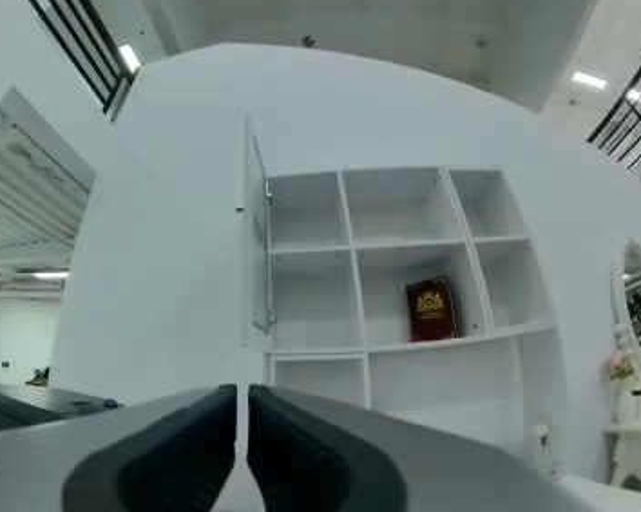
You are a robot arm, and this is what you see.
- distance camera the spot at pixel (71, 284)
No need to be exact.
- 1.05 metres.
- Depth to the spot at pixel (69, 125), please. No need to be exact.
- 1.08 metres.
- I'd like the distance from the camera to the spot at pixel (375, 212). No need to be exact.
- 1.26 metres.
- Is it the spot at pixel (149, 241) or the spot at pixel (448, 44) that's farther from the camera?
- The spot at pixel (448, 44).
- depth from camera for the spot at pixel (71, 357)
No need to be exact.
- 0.91 metres.
- Give me the depth of the spot at pixel (145, 33). No need to be exact.
- 2.59 metres.
- Please estimate how far the spot at pixel (145, 33) lies from the spot at pixel (375, 212). No need to be exact.
- 4.05 metres.
